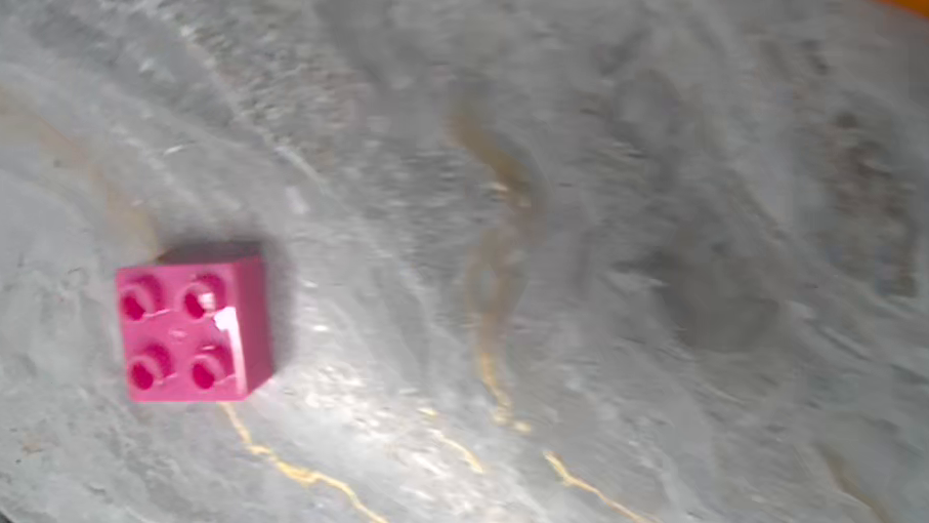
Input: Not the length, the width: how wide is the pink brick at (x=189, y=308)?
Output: The breadth of the pink brick at (x=189, y=308) is about 35 mm.
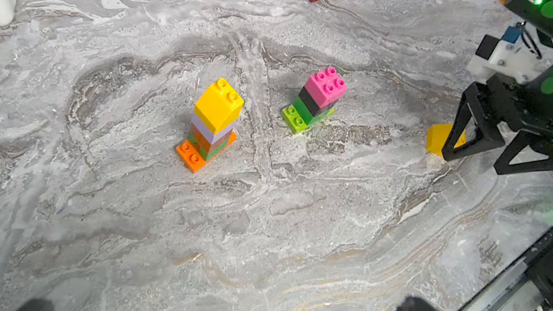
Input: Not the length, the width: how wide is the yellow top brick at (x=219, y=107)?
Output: The breadth of the yellow top brick at (x=219, y=107) is about 40 mm.
